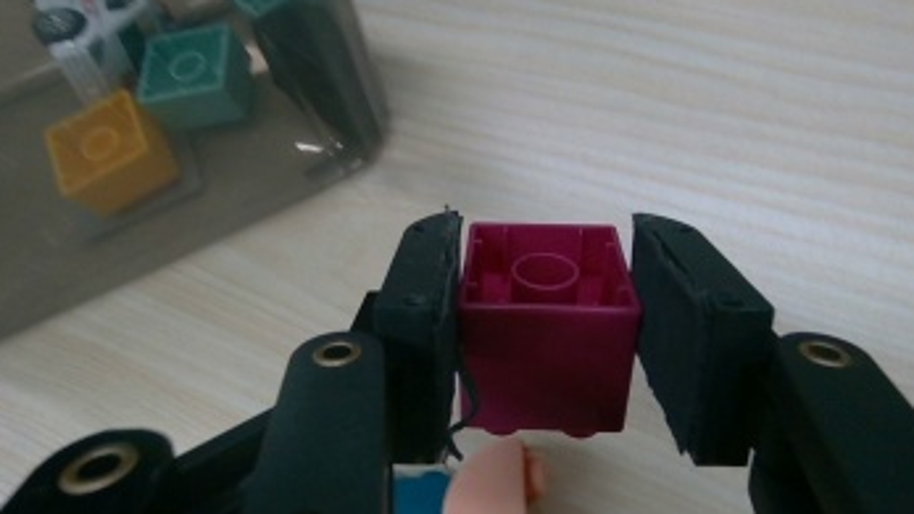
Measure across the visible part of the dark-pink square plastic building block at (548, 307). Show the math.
Real size ≈ 4.0 cm
Opposite edges: (546, 427), (551, 224)
Size in pixels = √((551 − 546)² + (427 − 224)²) = 203 px
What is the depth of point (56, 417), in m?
0.187
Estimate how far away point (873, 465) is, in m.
0.052
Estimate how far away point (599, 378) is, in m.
0.096
